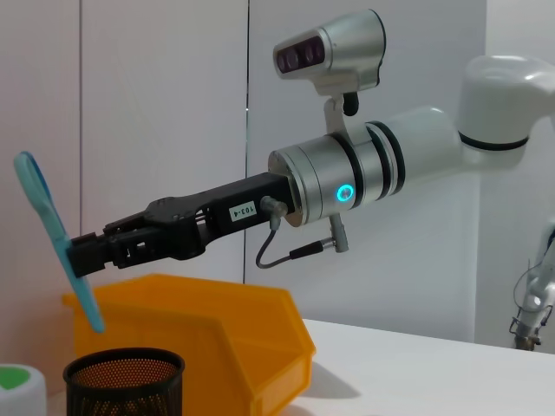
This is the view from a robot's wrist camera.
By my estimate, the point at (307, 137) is 92.7 centimeters from the camera.
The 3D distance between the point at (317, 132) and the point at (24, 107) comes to 51.2 centimeters.
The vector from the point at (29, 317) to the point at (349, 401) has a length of 34.6 centimeters.
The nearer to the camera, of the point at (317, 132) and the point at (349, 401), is the point at (349, 401).
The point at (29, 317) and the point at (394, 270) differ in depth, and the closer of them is the point at (29, 317).
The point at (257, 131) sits 95.0 centimeters from the camera.
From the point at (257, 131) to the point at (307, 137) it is 9.3 centimeters.
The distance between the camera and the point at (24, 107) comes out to 52.4 centimeters.
